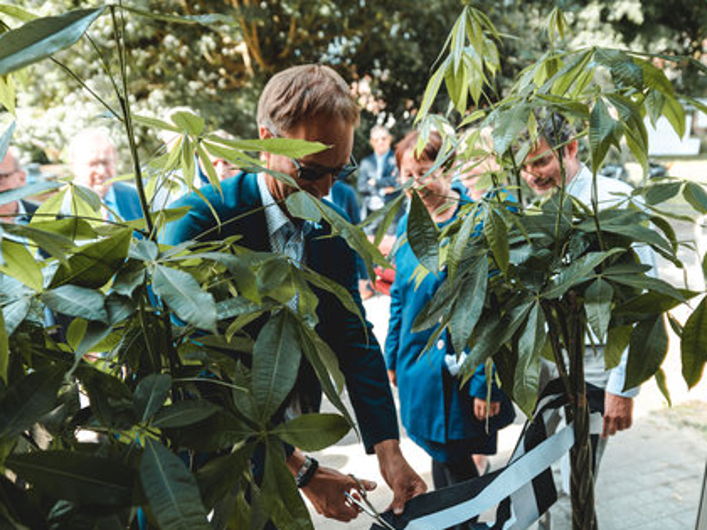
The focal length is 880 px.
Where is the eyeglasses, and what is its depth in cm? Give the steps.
Pixel: (317, 169)
Endpoints: (266, 127), (347, 175)
Apparent size = √((347 − 266)² + (175 − 127)²) = 94 px
Physical size ≈ 20.7 cm
Depth = focal length × physical size ÷ apparent size = 880 × 20.7 ÷ 94 = 193.8 cm
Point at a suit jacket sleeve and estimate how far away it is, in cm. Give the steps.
Pixel: (354, 345)
Endpoints: (324, 238), (381, 441)
Apparent size = √((381 − 324)² + (441 − 238)²) = 211 px
Physical size ≈ 53.5 cm
Depth = focal length × physical size ÷ apparent size = 880 × 53.5 ÷ 211 = 223.1 cm
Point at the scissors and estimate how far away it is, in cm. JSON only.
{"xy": [371, 510], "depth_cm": 183.3}
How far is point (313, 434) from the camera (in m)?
1.34
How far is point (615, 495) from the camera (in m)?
3.50
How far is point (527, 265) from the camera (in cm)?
168.2
